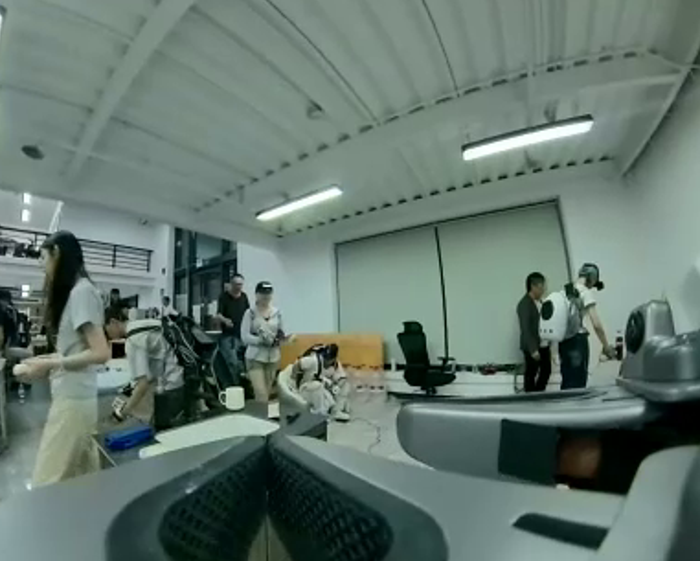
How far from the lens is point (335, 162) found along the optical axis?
9.695 feet

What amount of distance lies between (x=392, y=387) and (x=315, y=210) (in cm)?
312.1

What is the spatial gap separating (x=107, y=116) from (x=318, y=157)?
2.110m

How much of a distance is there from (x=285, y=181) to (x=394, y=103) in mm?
1623

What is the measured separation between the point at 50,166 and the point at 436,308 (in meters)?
5.610

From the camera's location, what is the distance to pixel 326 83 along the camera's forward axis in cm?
203.8

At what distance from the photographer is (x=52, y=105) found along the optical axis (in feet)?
4.076

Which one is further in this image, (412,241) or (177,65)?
(412,241)

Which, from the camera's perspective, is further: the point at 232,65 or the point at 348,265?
the point at 348,265

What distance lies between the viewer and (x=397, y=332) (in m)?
4.755

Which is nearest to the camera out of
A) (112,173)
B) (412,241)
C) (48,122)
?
(48,122)

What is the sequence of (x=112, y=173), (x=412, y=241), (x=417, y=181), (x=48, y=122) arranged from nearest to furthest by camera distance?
(x=48, y=122), (x=112, y=173), (x=417, y=181), (x=412, y=241)

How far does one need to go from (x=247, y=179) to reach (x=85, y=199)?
2.079 metres

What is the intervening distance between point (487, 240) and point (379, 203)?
1.784 meters

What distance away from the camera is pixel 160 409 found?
2.817 ft

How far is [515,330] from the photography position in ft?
13.559

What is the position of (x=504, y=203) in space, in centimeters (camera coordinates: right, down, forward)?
(233.3, -114.3, 416.3)

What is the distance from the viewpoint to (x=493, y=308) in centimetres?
429.1

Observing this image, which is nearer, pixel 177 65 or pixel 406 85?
pixel 177 65

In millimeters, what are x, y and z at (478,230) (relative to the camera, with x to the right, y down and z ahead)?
(2041, -780, 4491)

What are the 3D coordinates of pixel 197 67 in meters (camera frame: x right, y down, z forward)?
(-0.979, -1.597, 1.566)

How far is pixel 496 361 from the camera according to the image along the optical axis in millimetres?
4159

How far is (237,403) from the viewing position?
3.872ft
